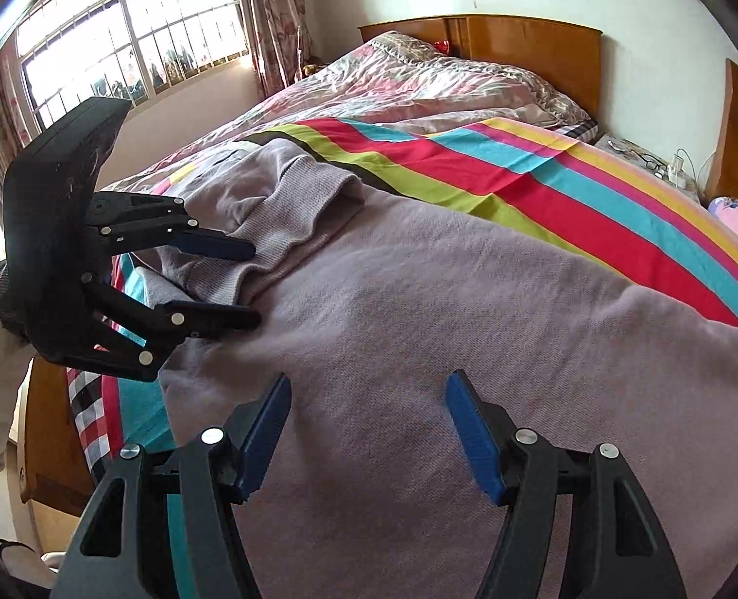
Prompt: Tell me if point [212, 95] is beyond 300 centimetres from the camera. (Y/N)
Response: N

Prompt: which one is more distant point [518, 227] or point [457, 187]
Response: Looks like point [457, 187].

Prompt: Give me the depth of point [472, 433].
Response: Maybe 8.3 centimetres.

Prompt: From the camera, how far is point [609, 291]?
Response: Maybe 11.9 centimetres.

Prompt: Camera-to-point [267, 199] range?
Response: About 21.0 centimetres.

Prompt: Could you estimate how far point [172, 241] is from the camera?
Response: Roughly 16.3 centimetres from the viewpoint.

